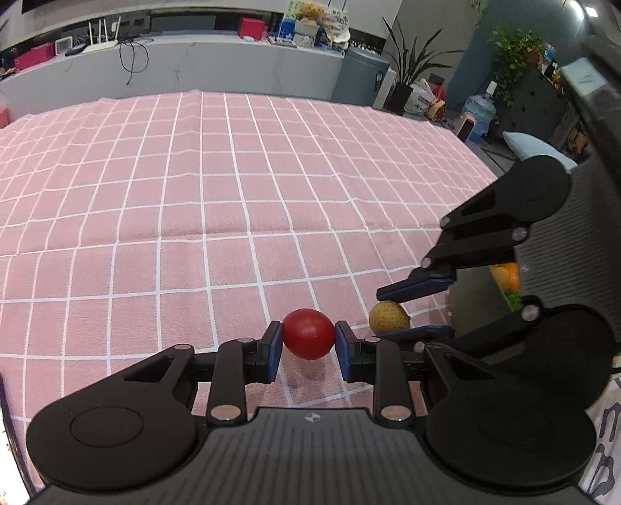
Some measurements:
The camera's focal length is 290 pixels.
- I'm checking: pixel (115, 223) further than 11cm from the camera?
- Yes
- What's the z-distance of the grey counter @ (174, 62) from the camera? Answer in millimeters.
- 1112mm
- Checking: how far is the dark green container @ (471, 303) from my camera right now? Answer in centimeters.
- 20.1cm
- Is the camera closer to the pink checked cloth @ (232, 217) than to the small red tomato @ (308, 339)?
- No
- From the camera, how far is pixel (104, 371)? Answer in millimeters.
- 142mm
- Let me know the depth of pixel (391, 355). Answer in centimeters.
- 9.9cm
